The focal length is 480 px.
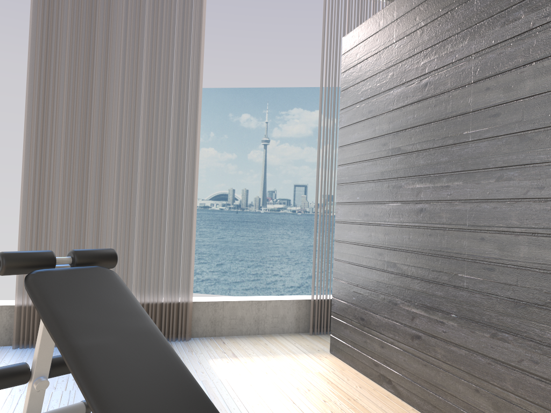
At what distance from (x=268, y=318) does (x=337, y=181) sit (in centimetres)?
120

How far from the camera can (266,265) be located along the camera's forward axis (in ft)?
108

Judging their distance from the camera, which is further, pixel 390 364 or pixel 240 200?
pixel 240 200

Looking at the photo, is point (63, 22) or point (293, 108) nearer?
point (63, 22)

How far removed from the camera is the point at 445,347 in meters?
2.14

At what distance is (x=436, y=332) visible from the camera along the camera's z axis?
220 cm

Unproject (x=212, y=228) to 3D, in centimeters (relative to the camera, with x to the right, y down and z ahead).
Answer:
(-444, 155, 3383)

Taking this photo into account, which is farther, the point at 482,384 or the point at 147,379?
the point at 482,384

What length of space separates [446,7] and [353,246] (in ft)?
4.69

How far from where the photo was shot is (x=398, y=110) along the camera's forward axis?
2.57m

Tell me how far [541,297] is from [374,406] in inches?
40.6

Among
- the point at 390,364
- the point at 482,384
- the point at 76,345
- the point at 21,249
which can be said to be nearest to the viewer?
the point at 76,345

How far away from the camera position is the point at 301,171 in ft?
108

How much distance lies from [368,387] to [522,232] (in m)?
1.27

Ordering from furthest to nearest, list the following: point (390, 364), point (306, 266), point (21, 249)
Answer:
point (306, 266) → point (21, 249) → point (390, 364)

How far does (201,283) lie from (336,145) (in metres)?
31.2

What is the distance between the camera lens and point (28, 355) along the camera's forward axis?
289 cm

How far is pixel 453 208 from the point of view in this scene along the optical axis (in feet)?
6.98

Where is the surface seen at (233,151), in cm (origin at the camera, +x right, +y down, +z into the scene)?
(-298, -386, 3371)

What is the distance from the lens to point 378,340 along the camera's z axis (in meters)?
2.65

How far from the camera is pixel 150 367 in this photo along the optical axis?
58.6 inches

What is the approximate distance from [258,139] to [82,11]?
30.5 m

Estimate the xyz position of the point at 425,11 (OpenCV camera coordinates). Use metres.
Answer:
(0.75, -0.98, 2.39)
